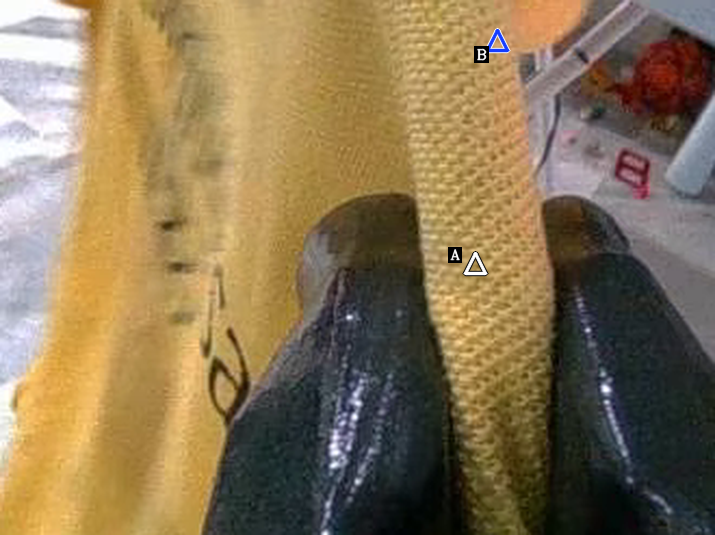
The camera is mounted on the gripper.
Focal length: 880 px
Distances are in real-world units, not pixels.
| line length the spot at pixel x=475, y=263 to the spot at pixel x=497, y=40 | 19 mm |
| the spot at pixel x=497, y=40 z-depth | 71 mm |
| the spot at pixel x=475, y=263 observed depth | 67 mm |
